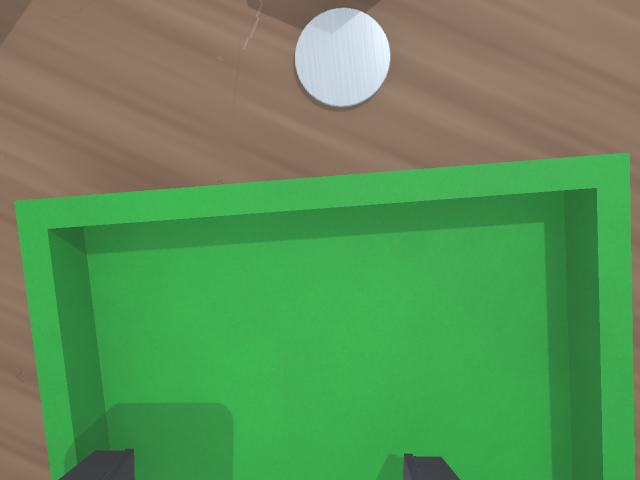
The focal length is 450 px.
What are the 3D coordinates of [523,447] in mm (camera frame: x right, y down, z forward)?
(54, 55, 120)

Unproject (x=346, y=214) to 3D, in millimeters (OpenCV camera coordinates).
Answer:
(7, -7, 117)

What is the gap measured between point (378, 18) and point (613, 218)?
2.86 inches

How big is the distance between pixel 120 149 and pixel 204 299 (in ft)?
0.150

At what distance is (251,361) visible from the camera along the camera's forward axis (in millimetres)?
121

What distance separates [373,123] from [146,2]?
0.066 metres

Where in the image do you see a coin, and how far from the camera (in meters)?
(342,57), 0.114 meters

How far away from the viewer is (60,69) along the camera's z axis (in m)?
0.120

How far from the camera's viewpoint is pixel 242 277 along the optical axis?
0.392ft

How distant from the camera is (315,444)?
12.3 centimetres

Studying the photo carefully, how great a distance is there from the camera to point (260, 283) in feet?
0.391

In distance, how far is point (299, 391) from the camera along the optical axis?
0.121 meters

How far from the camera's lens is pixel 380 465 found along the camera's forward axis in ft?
0.401

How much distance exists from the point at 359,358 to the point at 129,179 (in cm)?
7.8

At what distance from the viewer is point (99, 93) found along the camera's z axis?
12.0 centimetres
